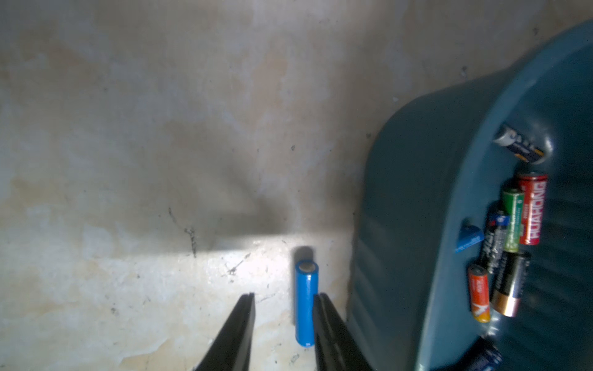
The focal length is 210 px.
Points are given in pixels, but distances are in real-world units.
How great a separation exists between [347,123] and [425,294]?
8.1cm

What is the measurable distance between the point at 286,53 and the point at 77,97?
93 millimetres

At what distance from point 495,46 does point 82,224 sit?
24.1 cm

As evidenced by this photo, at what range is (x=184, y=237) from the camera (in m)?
0.110

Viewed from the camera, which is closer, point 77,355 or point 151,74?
point 151,74

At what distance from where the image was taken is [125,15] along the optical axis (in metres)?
0.086

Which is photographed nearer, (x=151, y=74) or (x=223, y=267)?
(x=151, y=74)

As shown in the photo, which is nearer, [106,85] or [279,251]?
[106,85]

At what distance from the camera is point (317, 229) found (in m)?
0.124

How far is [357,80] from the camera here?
0.361 feet

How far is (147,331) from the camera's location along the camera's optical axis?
4.62 inches

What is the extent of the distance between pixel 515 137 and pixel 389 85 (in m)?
0.085

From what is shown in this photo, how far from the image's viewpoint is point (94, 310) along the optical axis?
109 mm

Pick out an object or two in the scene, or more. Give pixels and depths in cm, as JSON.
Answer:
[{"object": "blue battery", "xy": [304, 301], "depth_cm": 11.9}]

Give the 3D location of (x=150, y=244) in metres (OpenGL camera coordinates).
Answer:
(-0.073, -0.029, -0.107)

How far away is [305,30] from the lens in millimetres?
100

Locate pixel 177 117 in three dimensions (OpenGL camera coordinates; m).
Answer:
(-0.053, 0.030, -0.097)

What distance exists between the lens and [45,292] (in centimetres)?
10.2
